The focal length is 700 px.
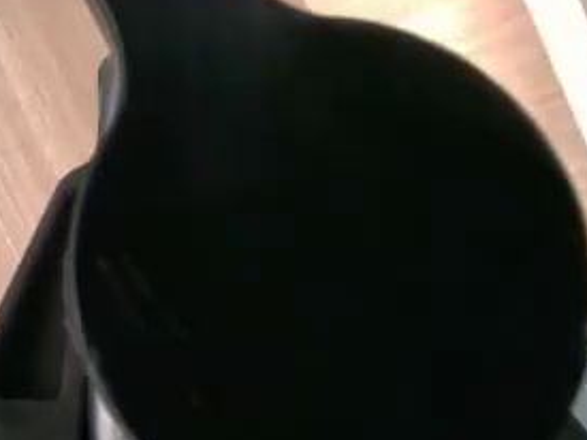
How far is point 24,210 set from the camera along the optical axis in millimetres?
415

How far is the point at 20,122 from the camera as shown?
427 millimetres

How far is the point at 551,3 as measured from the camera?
0.374 meters

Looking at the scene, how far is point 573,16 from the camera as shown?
372mm

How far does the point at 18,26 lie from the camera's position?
0.441m

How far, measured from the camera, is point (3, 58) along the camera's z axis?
42.7cm

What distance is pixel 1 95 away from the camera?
1.381 ft

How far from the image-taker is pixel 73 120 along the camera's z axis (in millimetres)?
461
